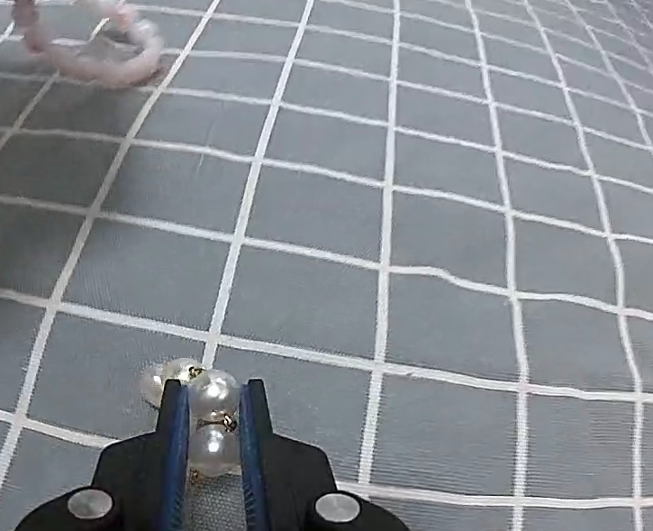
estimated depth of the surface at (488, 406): 16 cm
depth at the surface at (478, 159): 23 cm
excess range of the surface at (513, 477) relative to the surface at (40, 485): 3 cm
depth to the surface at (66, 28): 24 cm
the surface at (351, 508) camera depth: 8 cm
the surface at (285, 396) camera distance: 15 cm
